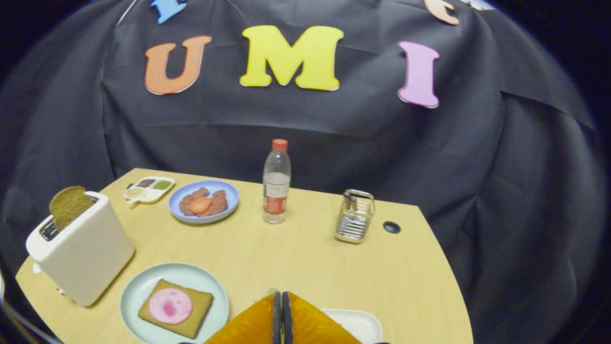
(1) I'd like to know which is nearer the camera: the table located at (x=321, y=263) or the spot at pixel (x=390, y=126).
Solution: The table located at (x=321, y=263), by the look of it.
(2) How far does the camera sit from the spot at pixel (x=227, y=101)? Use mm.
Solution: I'd estimate 741 millimetres.
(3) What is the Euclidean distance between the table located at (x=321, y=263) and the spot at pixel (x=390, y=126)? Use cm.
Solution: That's roughly 60.7 centimetres.
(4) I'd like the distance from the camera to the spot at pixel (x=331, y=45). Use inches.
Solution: Looks like 25.1 inches.
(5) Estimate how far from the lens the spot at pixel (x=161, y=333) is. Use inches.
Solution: Approximately 6.7 inches.
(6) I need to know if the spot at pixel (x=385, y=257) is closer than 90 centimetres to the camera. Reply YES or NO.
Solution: YES
